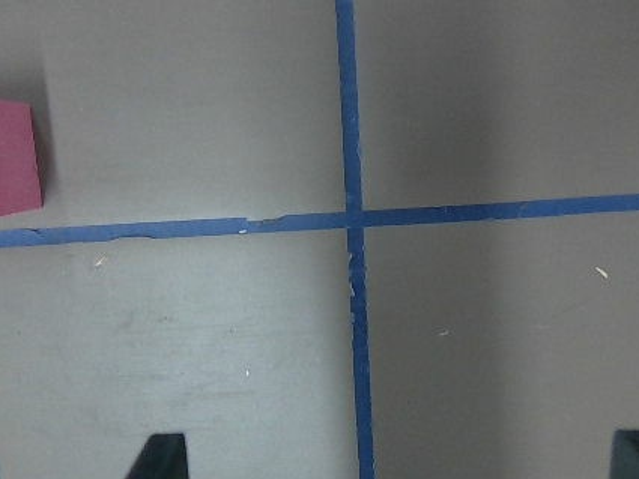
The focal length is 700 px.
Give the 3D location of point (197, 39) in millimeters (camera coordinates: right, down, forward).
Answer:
(-68, -112, 404)

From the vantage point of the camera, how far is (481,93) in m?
0.403

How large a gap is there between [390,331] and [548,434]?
122 millimetres

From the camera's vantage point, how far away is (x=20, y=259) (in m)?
0.427

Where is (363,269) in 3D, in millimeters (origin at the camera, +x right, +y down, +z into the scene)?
(26, 18, 422)

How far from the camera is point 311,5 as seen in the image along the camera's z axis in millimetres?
399

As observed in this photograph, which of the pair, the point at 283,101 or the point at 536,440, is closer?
the point at 283,101

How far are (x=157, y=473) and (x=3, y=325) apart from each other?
13.85 inches

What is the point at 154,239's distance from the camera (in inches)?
16.65

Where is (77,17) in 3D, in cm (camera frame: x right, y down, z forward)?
(-13.5, -12.4, 40.4)

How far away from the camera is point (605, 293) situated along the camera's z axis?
42.0 centimetres

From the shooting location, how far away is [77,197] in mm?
420

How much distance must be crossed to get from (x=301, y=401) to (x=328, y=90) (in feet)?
0.623

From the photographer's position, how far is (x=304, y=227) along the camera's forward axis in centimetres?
41.9

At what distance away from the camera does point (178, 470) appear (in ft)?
0.438

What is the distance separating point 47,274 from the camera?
1.405 feet

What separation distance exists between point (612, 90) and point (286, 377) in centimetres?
25.7

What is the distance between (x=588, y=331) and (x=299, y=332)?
0.582 feet

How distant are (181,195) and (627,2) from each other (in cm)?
27.6

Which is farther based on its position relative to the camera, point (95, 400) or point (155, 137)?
point (95, 400)
